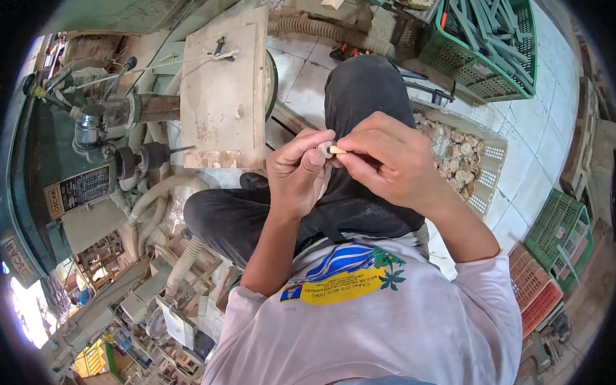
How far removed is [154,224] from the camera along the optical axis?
1.356m

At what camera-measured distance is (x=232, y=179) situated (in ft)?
3.414

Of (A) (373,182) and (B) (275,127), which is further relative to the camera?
(B) (275,127)

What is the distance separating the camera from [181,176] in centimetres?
112.6

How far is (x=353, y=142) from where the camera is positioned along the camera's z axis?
18.7cm

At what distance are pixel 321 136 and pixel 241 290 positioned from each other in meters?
0.304

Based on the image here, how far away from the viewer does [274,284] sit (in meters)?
0.347

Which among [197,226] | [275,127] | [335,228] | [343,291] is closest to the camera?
[343,291]

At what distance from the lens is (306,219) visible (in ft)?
1.380

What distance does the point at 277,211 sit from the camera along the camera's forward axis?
273 mm

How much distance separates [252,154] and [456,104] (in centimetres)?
83.6

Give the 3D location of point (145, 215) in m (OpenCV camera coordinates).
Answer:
(-1.335, 0.178, 1.299)

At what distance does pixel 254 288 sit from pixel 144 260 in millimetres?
2056

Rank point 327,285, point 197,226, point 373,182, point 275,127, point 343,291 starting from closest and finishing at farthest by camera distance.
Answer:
point 373,182, point 343,291, point 327,285, point 197,226, point 275,127

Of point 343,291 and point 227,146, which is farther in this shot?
point 227,146

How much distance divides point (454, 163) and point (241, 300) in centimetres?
88.0

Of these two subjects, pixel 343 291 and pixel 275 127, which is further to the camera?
pixel 275 127

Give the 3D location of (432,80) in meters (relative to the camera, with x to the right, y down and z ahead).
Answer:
(0.518, -0.475, 0.652)

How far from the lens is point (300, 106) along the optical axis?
0.824 meters

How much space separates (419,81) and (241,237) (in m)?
0.855

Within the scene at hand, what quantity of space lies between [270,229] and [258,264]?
0.079 metres

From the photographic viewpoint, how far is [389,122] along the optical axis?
175 millimetres

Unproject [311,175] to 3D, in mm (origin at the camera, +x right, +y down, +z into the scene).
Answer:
(4, -20, 234)
